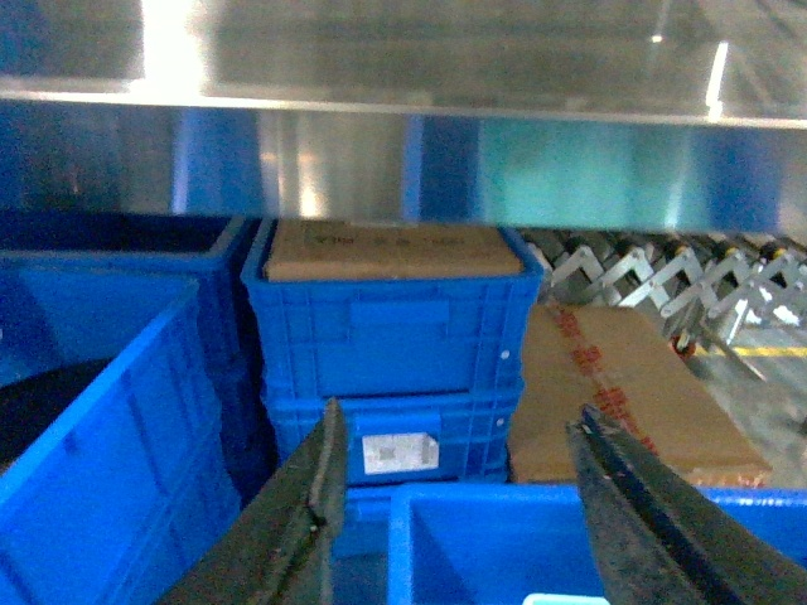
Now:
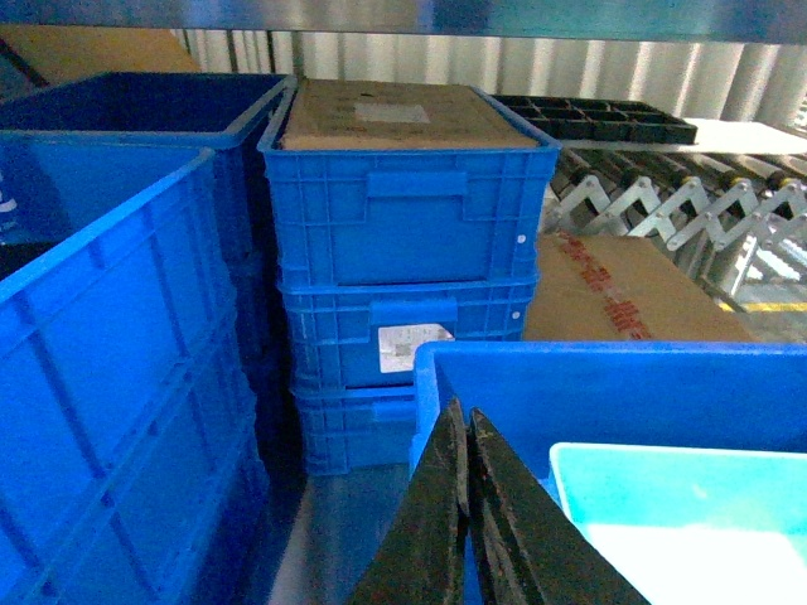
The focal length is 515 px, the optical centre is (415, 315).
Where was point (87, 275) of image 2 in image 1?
[60, 467]
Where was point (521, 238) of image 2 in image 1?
[505, 354]
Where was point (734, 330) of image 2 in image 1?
[722, 422]
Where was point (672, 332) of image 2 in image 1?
[659, 423]
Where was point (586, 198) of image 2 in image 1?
[580, 268]
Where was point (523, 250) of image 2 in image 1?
[507, 365]
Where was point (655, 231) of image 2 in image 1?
[648, 299]
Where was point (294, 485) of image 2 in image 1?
hidden
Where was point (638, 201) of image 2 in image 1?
[631, 270]
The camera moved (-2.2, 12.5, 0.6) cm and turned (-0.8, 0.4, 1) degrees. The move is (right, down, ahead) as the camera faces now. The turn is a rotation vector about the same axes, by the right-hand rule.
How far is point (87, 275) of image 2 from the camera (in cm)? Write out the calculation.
In image 1: (60, 467)
Lens distortion: small
Without the rotation = (60, 467) rotated by (0.8, -0.4, -1) degrees = (59, 466)
Disparity in y = 466 − 275 = 191 px
Pixels from centre = 466 − 315 = 151 px
Depth = (focal length × move down − pixels from centre × move ahead) / disparity = (515 × 12.5 − 151 × 0.6) / 191 = (6437.5 − 90.6) / 191 = 6346.9 / 191 = 33.2 cm
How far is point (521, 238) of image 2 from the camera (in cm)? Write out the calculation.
In image 1: (505, 354)
Lens distortion: small
Without the rotation = (505, 354) rotated by (0.8, -0.4, -1) degrees = (502, 345)
Disparity in y = 345 − 238 = 107 px
Pixels from centre = 345 − 315 = 30 px
Depth = (focal length × move down − pixels from centre × move ahead) / disparity = (515 × 12.5 − 30 × 0.6) / 107 = (6437.5 − 18) / 107 = 6419.5 / 107 = 60.0 cm
